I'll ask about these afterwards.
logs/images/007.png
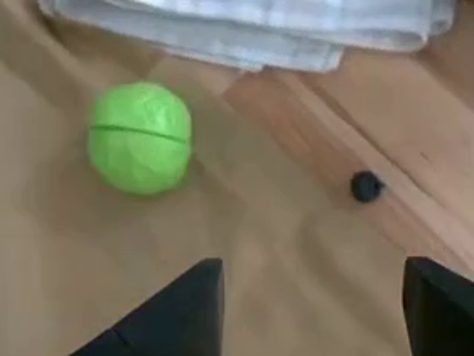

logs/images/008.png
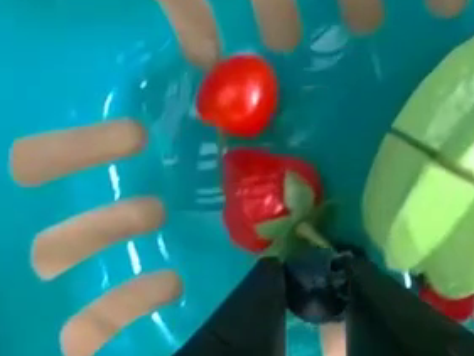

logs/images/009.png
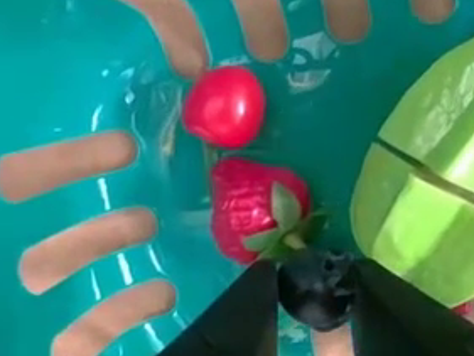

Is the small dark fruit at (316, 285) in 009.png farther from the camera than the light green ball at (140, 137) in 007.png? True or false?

False

